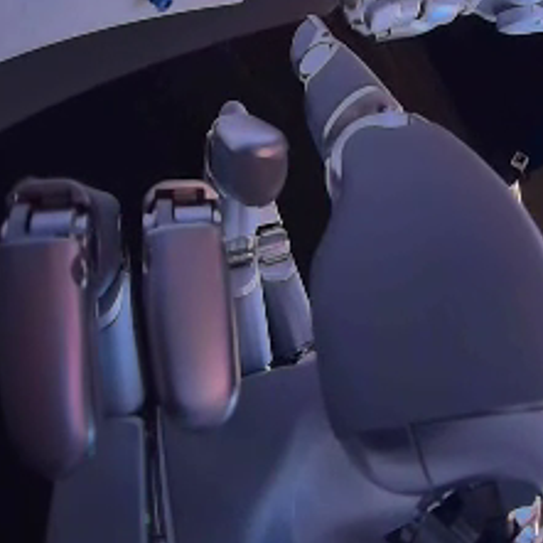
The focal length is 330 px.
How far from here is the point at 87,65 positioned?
26.1 centimetres

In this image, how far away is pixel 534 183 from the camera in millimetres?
1810

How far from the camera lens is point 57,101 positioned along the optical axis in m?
0.273

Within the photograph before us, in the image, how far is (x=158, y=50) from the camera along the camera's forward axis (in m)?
0.332

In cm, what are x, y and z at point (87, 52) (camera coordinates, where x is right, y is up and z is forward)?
(-17.3, 14.4, 24.6)

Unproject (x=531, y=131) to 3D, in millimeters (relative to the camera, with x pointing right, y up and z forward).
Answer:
(1864, 720, 1777)

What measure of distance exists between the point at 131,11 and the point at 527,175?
8.616 ft

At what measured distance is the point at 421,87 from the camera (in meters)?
1.754

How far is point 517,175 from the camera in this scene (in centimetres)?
193.6

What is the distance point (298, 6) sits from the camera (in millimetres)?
498

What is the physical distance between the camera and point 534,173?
185.5 centimetres

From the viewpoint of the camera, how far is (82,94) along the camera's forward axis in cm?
29.2

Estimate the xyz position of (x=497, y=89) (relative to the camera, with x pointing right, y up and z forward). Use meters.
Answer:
(1.573, 0.957, 1.771)

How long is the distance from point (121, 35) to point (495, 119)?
2437 mm
